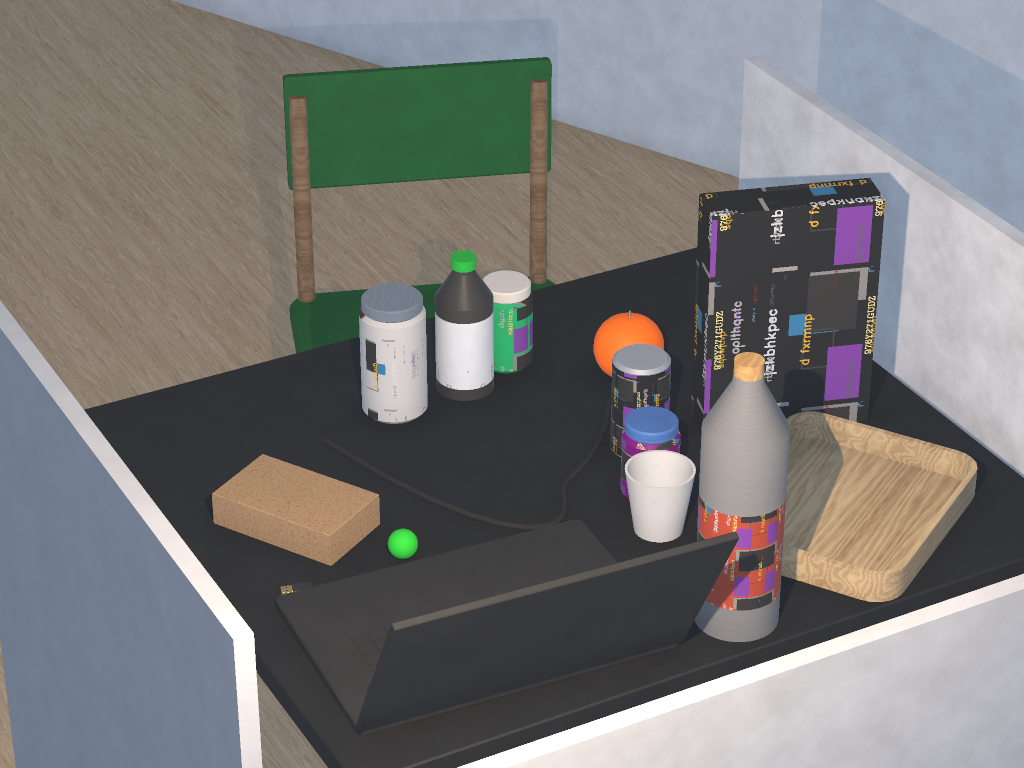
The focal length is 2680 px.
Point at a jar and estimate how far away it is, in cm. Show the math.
Position in the image: (393, 353)
Edge pixels: (391, 283), (395, 423)
Span in the image = √((395 − 391)² + (423 − 283)²) = 140 px
Physical span ≈ 16.3 cm
Distance from the camera = focal length × physical span / span in the image = 2680 × 16.3 / 140 = 312.0 cm
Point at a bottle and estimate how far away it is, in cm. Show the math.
Position in the image: (464, 332)
Edge pixels: (464, 250), (464, 400)
Span in the image = 400 − 250 = 150 px
Physical span ≈ 18.3 cm
Distance from the camera = focal length × physical span / span in the image = 2680 × 18.3 / 150 = 327.0 cm
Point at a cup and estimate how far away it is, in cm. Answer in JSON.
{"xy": [659, 493], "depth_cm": 285.7}
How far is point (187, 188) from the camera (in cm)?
568.0
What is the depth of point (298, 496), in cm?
290.7
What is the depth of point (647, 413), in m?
2.947
